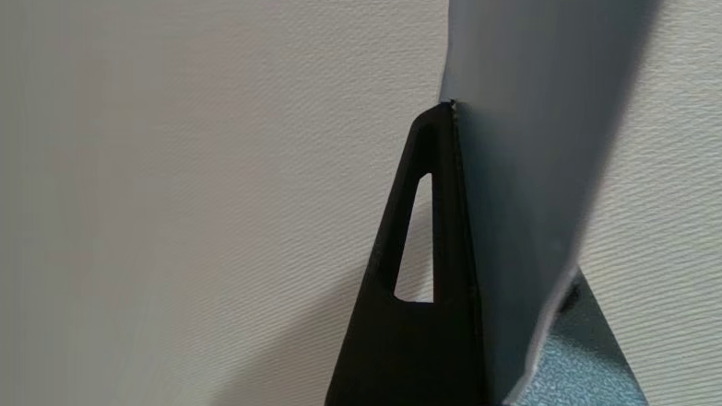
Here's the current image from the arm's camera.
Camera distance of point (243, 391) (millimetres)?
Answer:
244 mm
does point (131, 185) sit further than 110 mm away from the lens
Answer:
yes
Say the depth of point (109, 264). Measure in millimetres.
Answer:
263 mm
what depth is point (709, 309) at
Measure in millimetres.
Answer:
128 mm
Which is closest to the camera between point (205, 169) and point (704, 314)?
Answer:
point (704, 314)
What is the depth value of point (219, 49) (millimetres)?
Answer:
179 mm
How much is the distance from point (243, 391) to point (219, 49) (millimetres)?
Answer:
137 mm
